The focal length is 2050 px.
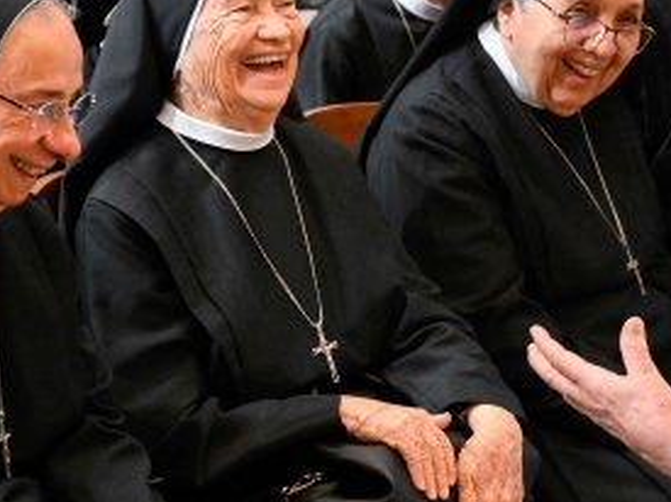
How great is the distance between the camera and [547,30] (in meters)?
4.30

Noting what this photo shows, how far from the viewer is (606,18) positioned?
4290 mm

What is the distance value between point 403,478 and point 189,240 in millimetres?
603

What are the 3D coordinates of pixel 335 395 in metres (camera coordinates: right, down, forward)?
(0.00, 0.27, 3.74)

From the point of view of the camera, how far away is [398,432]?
3.59 metres

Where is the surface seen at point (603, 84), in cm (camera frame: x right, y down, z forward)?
(58, -36, 440)

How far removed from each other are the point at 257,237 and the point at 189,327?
0.23 m

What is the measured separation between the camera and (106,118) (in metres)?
3.83

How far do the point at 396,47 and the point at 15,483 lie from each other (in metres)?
2.80

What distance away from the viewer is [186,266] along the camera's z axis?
12.3ft

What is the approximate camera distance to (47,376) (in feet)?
11.1

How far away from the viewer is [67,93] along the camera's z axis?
3.26 meters

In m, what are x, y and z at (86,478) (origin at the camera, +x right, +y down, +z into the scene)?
(-0.41, 0.37, 3.35)

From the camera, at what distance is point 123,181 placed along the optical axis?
3772 mm

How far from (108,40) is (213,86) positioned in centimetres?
25

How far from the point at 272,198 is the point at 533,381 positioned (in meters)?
0.69

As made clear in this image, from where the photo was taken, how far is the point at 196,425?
3589mm

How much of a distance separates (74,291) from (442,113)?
1.12m
